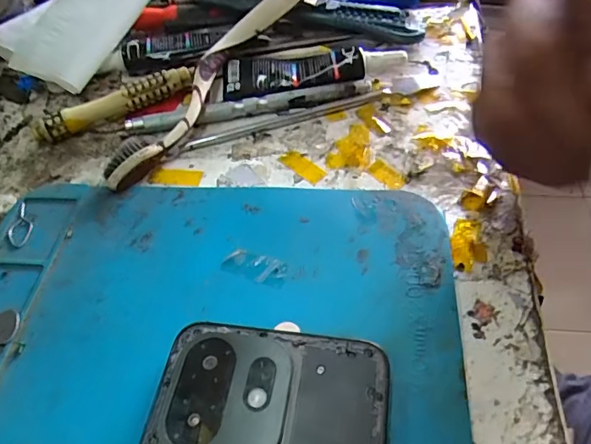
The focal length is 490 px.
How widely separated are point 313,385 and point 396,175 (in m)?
0.11

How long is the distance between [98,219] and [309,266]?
0.10m

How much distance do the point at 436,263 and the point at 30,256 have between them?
171mm

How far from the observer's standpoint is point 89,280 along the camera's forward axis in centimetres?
20.2

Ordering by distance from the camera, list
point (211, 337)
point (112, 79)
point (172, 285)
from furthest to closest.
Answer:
1. point (112, 79)
2. point (172, 285)
3. point (211, 337)

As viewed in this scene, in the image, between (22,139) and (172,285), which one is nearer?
(172,285)

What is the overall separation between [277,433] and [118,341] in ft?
0.24

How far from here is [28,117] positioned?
27.6cm

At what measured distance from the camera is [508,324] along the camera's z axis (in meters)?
0.18

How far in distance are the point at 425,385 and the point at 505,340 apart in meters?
0.03

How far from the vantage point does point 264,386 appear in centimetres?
15.8

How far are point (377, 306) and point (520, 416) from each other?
0.06 metres

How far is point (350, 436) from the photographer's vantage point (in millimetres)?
148

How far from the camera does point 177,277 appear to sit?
0.659 ft

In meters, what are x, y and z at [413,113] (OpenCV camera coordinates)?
(0.062, -0.057, 0.256)

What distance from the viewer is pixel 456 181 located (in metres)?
0.22

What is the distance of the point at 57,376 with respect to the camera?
177 millimetres

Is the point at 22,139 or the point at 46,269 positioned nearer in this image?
the point at 46,269

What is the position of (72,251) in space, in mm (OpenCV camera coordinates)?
(-97, 13, 212)

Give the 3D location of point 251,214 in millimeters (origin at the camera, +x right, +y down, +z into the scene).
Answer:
(-19, -3, 217)

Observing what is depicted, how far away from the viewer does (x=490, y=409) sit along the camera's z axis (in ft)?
0.52

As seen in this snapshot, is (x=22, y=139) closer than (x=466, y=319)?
No

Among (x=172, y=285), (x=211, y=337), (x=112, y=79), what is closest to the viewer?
(x=211, y=337)
